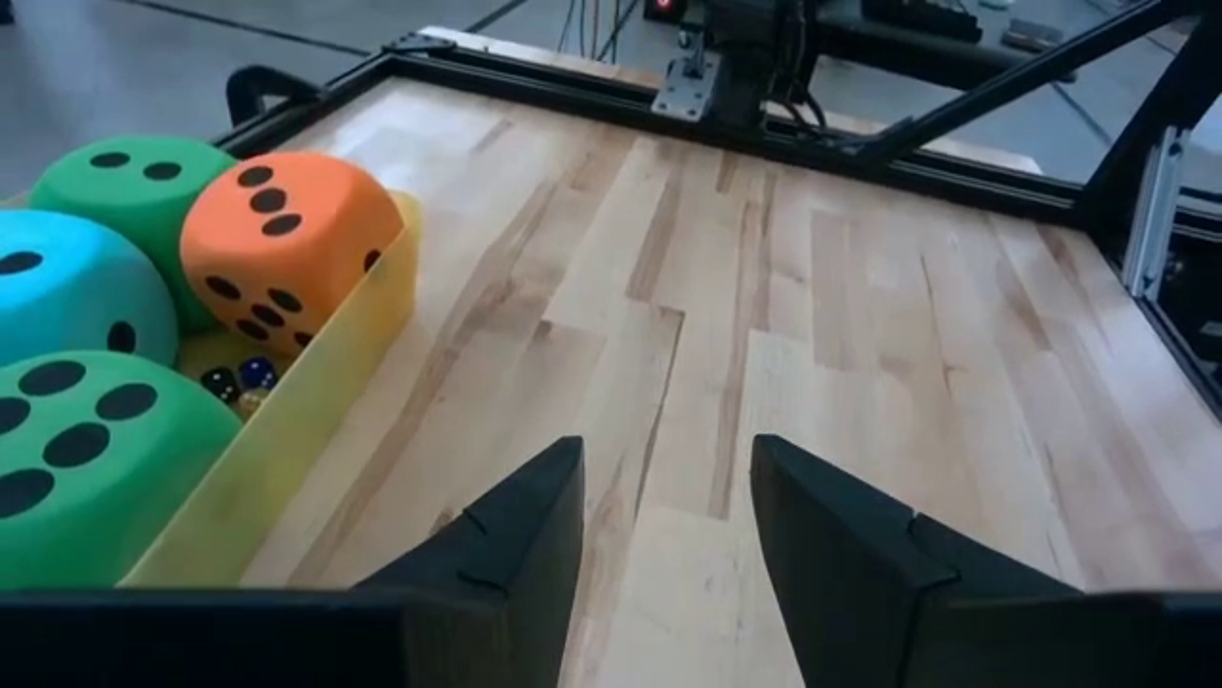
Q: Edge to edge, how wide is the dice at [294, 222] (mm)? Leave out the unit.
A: 87
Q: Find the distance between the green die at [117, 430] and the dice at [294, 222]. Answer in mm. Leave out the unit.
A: 124
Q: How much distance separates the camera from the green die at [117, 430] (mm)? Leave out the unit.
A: 197
